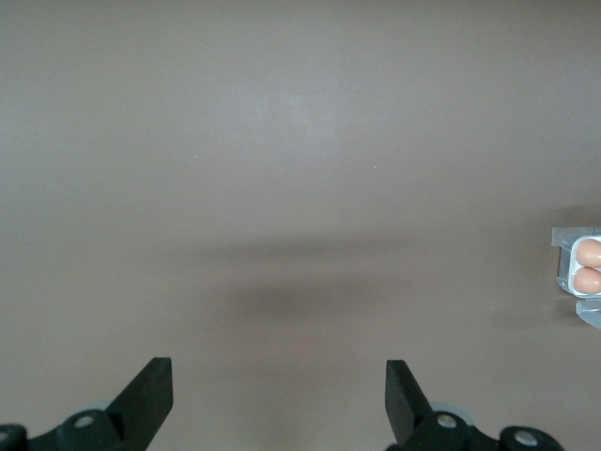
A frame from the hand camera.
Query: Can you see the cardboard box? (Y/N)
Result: N.
